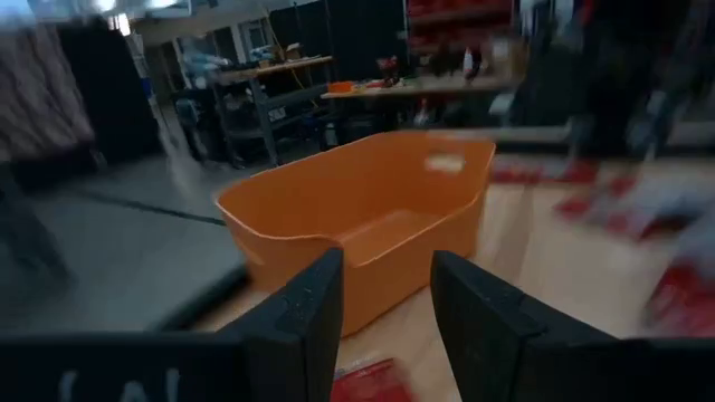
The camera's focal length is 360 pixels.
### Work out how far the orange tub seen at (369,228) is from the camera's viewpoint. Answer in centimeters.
49.9 cm

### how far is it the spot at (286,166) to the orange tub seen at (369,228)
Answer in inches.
5.7 in

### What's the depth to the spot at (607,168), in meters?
0.584 m

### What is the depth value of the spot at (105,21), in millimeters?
3657 mm

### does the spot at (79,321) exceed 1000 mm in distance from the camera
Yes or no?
yes

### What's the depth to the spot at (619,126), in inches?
23.9 in

